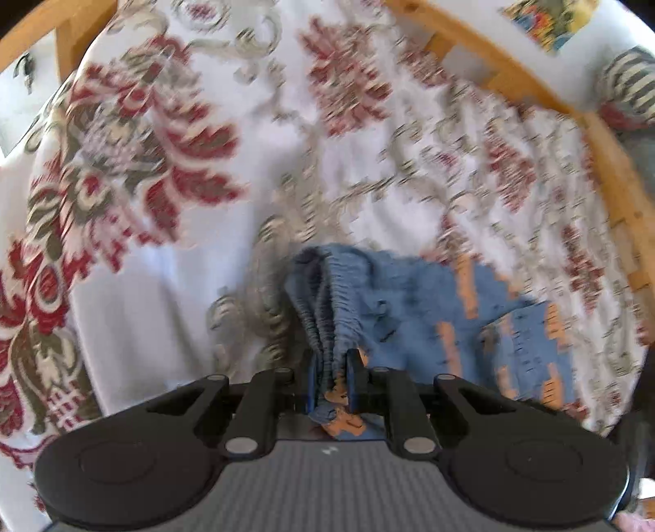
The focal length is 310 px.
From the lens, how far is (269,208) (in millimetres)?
193

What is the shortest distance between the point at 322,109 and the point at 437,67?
0.360 metres

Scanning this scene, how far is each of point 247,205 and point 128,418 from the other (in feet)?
0.466

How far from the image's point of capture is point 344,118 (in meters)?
0.321

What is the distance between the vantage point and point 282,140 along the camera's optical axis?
22.3 centimetres

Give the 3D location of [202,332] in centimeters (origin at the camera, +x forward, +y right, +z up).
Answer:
(13.9, -6.3, -2.4)

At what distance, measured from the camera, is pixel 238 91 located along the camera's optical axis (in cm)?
19.8

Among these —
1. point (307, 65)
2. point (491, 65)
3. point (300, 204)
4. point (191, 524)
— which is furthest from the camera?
point (491, 65)

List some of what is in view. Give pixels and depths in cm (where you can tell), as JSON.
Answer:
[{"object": "pants", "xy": [430, 311], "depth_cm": 27.3}, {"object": "striped cushion", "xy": [631, 89]}, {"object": "bedspread", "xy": [164, 164], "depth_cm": 14.1}, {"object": "gathered elastic waistband", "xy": [332, 294], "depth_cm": 15.3}]

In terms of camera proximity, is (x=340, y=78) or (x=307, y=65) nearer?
(x=307, y=65)

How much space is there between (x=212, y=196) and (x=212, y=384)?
4.40 inches

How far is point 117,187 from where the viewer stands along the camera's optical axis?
117mm

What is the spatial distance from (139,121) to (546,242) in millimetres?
630

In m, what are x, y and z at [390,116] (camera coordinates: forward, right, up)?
(0.360, 0.081, 0.225)

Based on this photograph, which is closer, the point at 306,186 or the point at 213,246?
the point at 213,246

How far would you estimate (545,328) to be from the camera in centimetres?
34.8

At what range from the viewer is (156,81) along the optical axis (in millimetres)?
147

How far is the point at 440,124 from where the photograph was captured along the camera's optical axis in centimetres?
43.5
